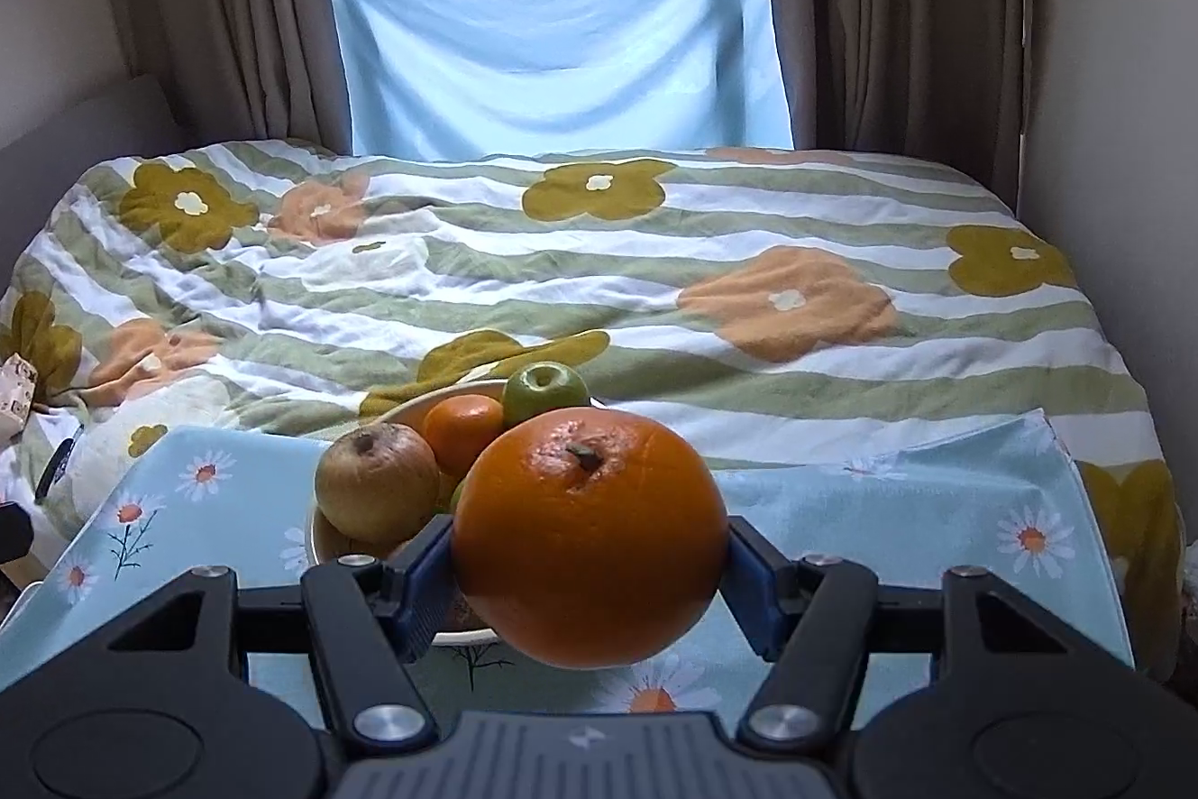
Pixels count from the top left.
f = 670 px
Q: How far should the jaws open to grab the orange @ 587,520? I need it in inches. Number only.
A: 2.0
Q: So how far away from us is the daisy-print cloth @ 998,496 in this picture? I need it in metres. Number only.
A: 0.358
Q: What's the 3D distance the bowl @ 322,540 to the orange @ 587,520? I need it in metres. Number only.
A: 0.298
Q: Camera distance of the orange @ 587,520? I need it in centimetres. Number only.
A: 11.4
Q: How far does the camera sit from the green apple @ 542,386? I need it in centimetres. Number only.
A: 39.8
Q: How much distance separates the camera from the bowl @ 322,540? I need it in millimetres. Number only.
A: 360
